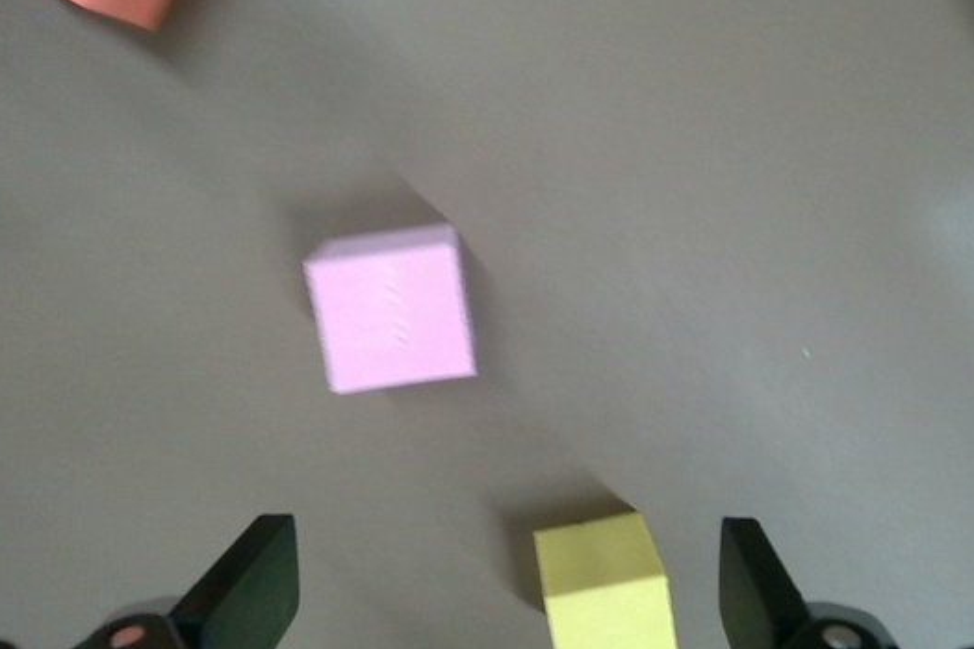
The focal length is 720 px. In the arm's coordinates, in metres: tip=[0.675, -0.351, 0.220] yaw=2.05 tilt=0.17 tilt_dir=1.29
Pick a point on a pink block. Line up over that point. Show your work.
Pink block: at (388, 288)
Spot straight below the gripper: (480, 317)
Gap right in the picture ≈ -0.041 m
Gap up in the picture ≈ 0.030 m
Picture right, in the arm's axes = (cos(yaw), sin(yaw)) = (cos(2.05), sin(2.05)) = (-0.461, 0.887)
Picture up, in the arm's axes = (-sin(yaw), cos(yaw)) = (-0.887, -0.461)
Move = gap right · picture right + gap up · picture up = -0.041 · (-0.461, 0.887) + 0.030 · (-0.887, -0.461) = (-0.008, -0.050) m
New position = tip + move = (0.675, -0.351) + (-0.008, -0.050) = (0.667, -0.401) m
Distance to move = √((-0.008)² + (-0.050)²) = 0.051 m
Lined up before moving (within 0.02 m)? 0.051 ≥ 0.02, so no
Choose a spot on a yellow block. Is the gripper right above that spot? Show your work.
Yellow block: at (607, 594)
Spot straight below the gripper: (480, 317)
Gap right in the picture ≈ 0.056 m
Gap up in the picture ≈ -0.131 m
Picture right, in the arm's axes = (cos(yaw), sin(yaw)) = (cos(2.05), sin(2.05)) = (-0.461, 0.887)
Picture up, in the arm's axes = (-sin(yaw), cos(yaw)) = (-0.887, -0.461)
Move = gap right · picture right + gap up · picture up = 0.056 · (-0.461, 0.887) + (-0.131) · (-0.887, -0.461) = (0.090, 0.110) m
New position = tip + move = (0.675, -0.351) + (0.090, 0.110) = (0.765, -0.241) m
Distance to move = √(0.090² + 0.110²) = 0.142 m
Lined up (within 0.02 m)? 0.142 ≥ 0.02, so no
